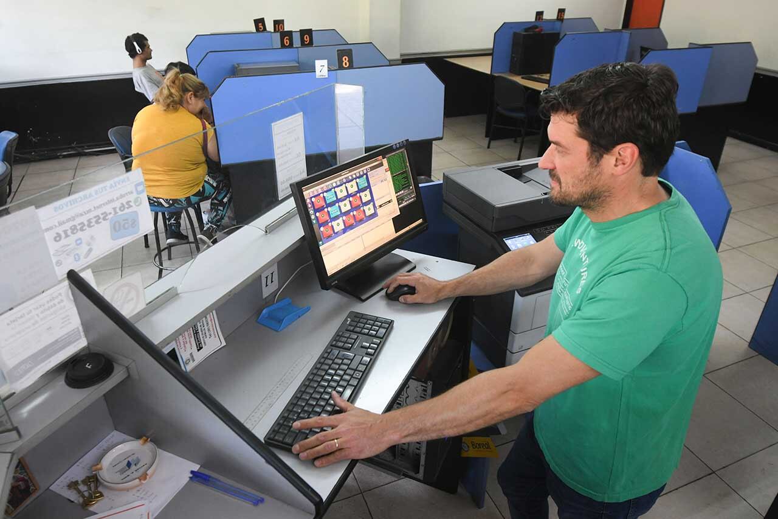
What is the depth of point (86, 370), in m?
0.93
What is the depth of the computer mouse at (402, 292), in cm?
160.4
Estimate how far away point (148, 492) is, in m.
1.01
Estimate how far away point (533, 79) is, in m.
5.23
